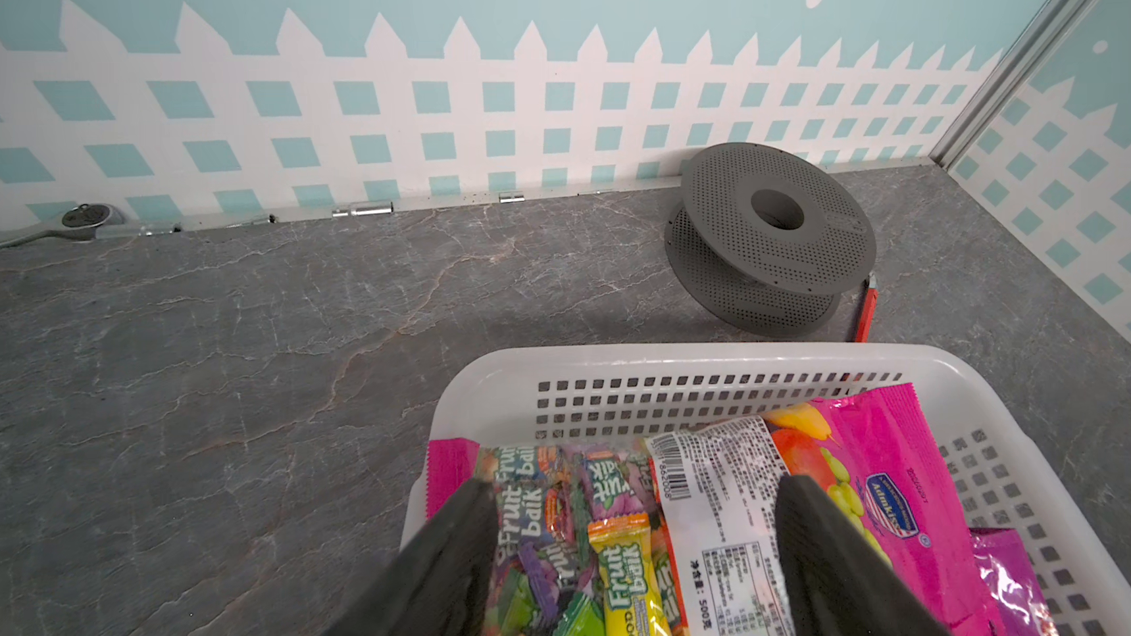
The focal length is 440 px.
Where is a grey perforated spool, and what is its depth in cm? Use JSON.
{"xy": [770, 210], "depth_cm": 46.2}
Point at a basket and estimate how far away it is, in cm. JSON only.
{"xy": [546, 394], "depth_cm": 25.5}
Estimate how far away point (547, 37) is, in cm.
41.0
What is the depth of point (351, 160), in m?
0.425
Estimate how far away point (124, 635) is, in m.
0.223
